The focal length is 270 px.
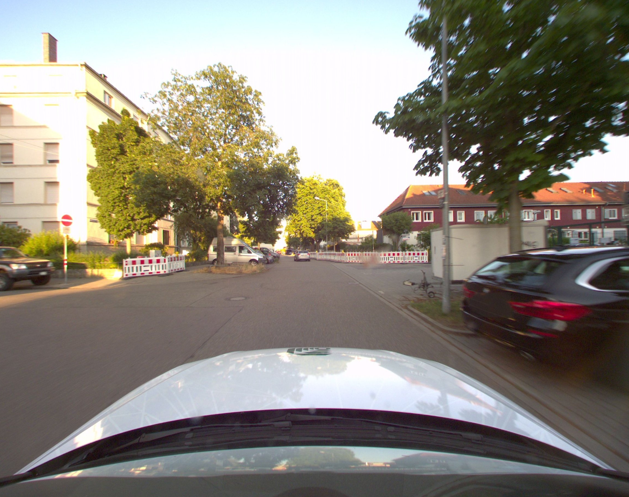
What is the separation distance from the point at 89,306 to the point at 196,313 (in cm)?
362

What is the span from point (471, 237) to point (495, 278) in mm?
4545

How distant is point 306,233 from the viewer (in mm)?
52220

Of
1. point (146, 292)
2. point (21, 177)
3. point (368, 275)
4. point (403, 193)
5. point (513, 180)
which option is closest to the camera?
point (513, 180)

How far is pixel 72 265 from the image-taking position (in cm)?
1442

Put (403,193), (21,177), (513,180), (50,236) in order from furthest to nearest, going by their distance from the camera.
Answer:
(403,193), (21,177), (50,236), (513,180)

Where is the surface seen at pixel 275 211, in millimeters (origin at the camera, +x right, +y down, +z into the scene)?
(-3129, -2915, 21076)

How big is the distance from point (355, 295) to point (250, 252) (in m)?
14.5

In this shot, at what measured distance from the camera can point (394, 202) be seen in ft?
121

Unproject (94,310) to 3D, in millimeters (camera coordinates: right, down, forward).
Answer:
(-5801, 1610, 6804)

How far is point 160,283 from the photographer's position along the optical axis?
13032 millimetres

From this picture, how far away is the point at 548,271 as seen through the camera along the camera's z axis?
3122 mm

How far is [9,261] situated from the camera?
433 inches

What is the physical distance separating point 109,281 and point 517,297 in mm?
16932

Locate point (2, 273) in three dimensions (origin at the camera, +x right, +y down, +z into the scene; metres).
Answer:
(-13.41, 1.06, 10.95)

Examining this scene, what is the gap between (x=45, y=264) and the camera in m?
12.0

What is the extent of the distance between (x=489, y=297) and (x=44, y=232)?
28.6m

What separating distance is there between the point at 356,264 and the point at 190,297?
18.5m

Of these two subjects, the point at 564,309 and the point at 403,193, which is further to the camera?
the point at 403,193

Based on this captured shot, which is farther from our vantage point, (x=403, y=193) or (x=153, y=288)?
(x=403, y=193)

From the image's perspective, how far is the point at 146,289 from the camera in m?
10.8

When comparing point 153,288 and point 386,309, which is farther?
point 153,288

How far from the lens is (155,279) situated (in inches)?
558
